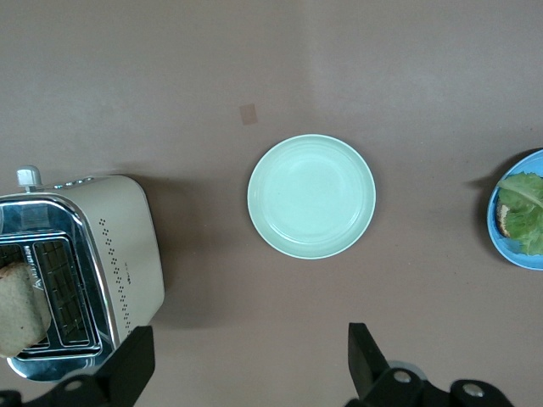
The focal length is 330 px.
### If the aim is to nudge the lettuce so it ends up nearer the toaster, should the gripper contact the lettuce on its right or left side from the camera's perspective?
right

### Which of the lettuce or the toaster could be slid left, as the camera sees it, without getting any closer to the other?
the toaster

